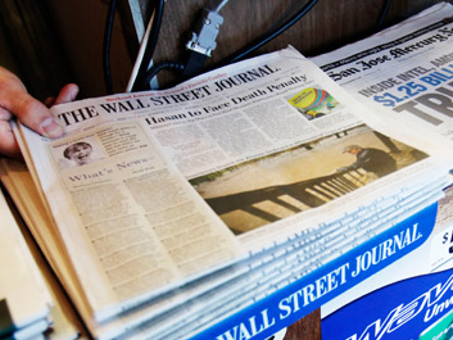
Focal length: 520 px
Comparing how far point (223, 258) and point (119, 173) are from the camera, the farther is point (119, 173).
A straight line from the folded newspaper at pixel (214, 195) to point (361, 214) would be 0.10 m long.
In camera coordinates, point (159, 294) has a depth of 0.30 m.
From point (159, 294) to point (223, 258) it is 0.04 m.
